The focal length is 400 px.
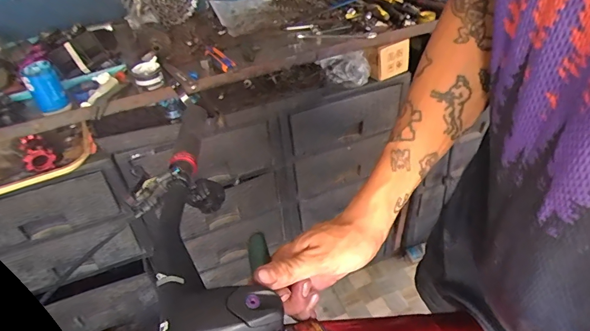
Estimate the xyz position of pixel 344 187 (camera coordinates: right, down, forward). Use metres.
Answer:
(0.148, 0.065, 1.186)

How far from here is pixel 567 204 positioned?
0.805 feet

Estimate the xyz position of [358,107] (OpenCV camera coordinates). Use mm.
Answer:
(162, -150, 1023)

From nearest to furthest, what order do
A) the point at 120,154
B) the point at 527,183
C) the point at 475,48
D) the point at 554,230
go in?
the point at 554,230 < the point at 527,183 < the point at 475,48 < the point at 120,154

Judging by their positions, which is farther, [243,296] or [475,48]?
[475,48]

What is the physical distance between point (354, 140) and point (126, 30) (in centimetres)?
62.0

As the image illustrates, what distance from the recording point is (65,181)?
0.782 metres

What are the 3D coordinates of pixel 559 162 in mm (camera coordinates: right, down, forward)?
(162, -2, 245)

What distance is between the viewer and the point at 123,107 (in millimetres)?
735

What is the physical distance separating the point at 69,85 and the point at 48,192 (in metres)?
0.214

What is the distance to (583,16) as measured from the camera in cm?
21.6

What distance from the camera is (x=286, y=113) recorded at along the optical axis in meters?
0.945

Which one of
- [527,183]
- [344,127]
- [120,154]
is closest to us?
[527,183]

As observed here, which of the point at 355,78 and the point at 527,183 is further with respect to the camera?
the point at 355,78

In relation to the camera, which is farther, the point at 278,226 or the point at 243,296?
the point at 278,226

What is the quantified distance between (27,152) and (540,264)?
2.694 feet

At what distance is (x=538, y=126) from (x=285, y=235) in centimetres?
97.8

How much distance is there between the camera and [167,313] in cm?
30.5

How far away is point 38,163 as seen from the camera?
75.2 centimetres

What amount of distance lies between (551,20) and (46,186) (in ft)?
2.748

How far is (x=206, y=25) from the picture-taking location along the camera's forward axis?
1.007m

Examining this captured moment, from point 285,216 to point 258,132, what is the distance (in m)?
0.316

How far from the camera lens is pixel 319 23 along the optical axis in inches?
39.43
